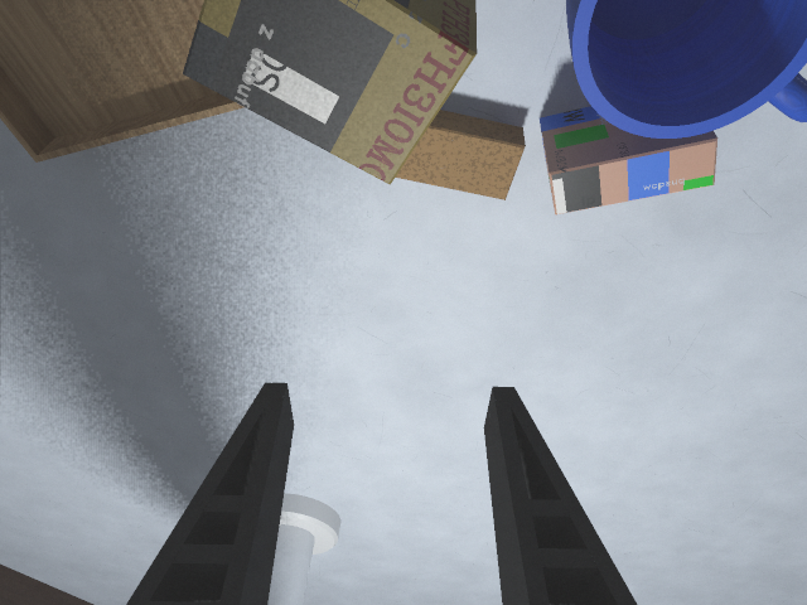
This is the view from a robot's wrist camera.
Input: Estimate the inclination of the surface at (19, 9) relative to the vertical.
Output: ~90 deg
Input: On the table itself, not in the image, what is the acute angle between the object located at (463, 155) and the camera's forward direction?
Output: ~84 deg
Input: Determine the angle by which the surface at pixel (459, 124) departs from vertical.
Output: ~0 deg
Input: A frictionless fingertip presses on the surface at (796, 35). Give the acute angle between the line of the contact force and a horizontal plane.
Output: ~2 deg
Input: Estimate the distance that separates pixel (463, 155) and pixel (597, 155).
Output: ~5.8 centimetres
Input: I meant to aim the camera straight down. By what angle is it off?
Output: ~44 deg
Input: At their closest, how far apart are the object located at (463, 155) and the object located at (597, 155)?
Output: ~0.7 centimetres
